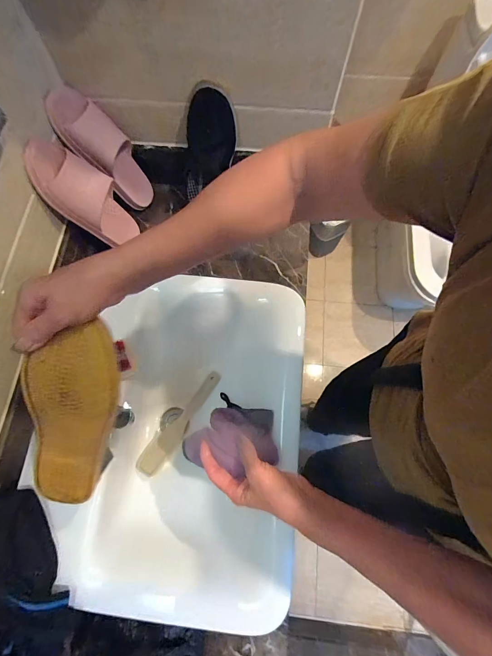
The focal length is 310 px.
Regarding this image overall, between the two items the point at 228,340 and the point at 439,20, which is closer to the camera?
the point at 228,340

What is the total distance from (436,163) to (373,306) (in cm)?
107.6

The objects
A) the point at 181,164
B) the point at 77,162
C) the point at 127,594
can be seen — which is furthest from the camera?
the point at 181,164

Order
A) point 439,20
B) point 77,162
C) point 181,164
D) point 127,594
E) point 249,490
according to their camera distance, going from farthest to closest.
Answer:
point 439,20 > point 181,164 > point 77,162 > point 127,594 > point 249,490

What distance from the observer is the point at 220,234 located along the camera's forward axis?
0.322 meters

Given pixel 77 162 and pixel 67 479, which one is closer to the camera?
pixel 67 479

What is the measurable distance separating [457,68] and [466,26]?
3.35 inches

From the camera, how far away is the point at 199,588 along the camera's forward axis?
42.0 cm

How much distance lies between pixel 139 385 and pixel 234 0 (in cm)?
58.9

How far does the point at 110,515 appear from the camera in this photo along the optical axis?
476mm

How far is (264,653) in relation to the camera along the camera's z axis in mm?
442

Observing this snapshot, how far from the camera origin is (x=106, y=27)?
462mm

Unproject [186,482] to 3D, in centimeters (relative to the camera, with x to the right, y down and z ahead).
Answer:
(-10.9, 28.4, 54.8)

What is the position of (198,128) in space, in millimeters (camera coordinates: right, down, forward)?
(-93, -383, 610)

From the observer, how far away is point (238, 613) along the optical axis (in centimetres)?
39.8

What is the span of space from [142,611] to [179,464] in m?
0.214

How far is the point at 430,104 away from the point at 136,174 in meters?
0.578

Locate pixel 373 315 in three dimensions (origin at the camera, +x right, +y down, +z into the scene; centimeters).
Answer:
(50.1, -4.5, 124.1)

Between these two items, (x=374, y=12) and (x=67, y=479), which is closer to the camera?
(x=67, y=479)

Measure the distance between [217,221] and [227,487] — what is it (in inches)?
12.03

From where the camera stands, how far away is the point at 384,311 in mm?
1232

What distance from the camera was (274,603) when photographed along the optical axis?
1.324ft

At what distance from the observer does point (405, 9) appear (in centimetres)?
73.7
